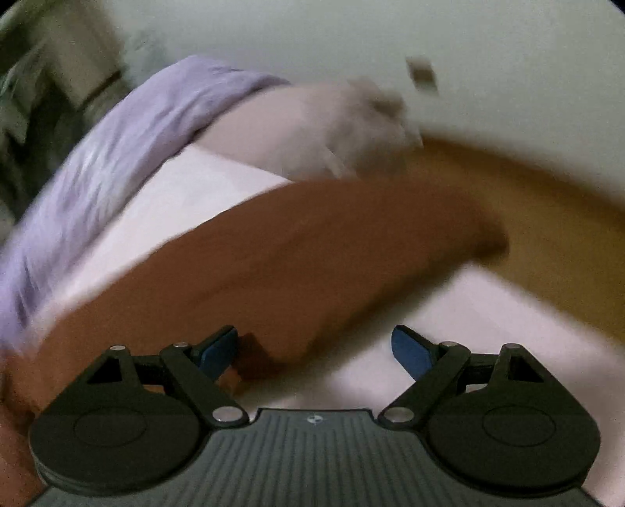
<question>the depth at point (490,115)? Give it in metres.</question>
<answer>0.666 meters</answer>
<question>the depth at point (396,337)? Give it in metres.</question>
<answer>0.125 meters</answer>
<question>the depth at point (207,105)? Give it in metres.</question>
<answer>0.441 meters</answer>
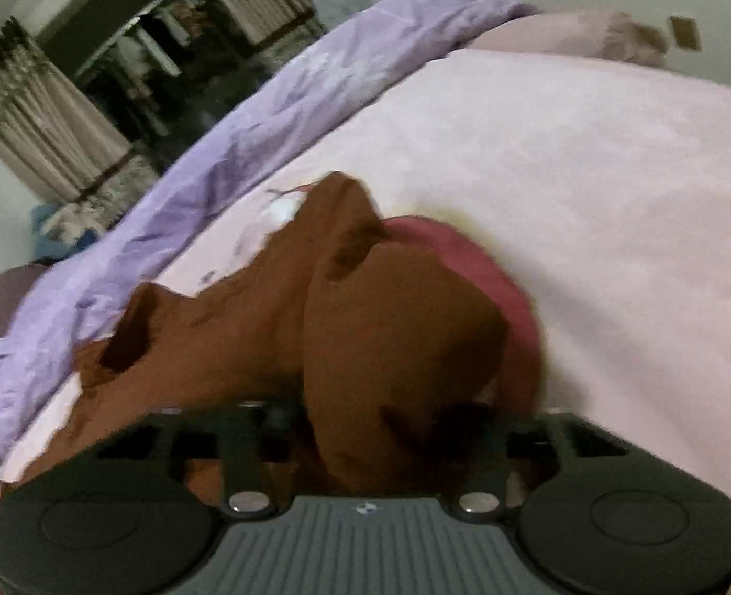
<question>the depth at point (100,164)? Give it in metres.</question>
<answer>1.962 meters</answer>
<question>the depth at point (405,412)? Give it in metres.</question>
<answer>0.094 meters</answer>
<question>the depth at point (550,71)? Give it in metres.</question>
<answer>0.272 meters</answer>
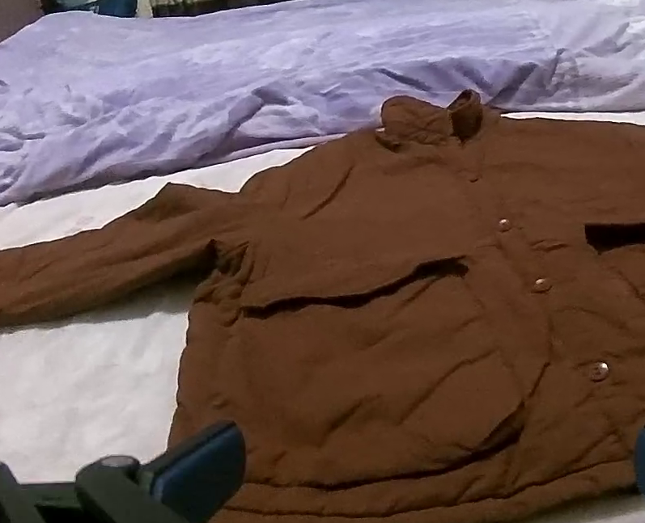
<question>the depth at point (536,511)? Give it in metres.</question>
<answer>0.273 meters</answer>
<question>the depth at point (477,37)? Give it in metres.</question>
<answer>0.916 meters</answer>
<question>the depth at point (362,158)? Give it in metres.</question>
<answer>0.684 meters</answer>
